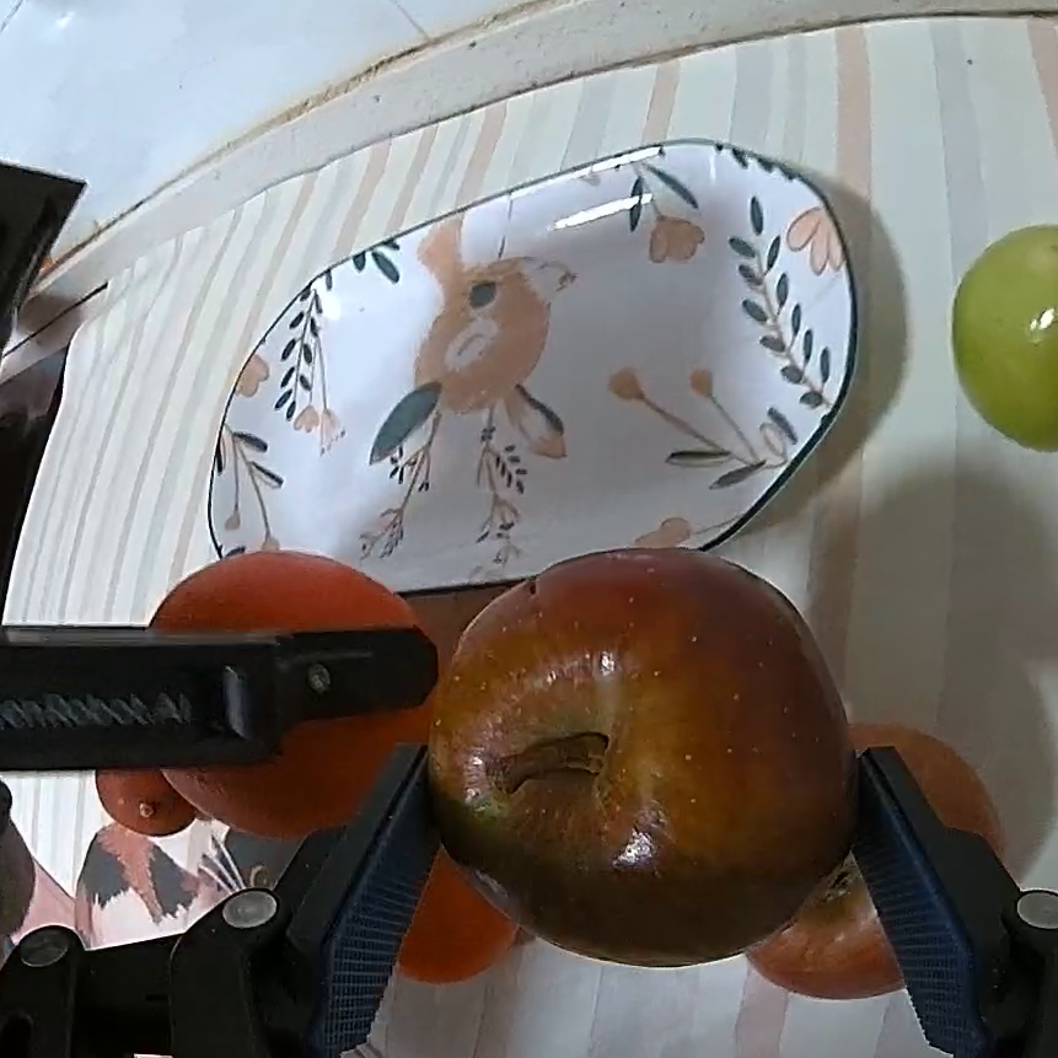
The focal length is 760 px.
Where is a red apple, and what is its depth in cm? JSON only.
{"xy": [638, 734], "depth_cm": 9.0}
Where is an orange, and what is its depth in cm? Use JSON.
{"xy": [325, 767], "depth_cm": 16.0}
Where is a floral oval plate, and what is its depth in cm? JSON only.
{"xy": [603, 356], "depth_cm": 25.2}
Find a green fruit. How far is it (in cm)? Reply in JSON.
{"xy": [1048, 323], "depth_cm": 15.0}
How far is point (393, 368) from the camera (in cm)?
29.6
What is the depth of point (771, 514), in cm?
22.2
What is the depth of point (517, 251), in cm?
27.7
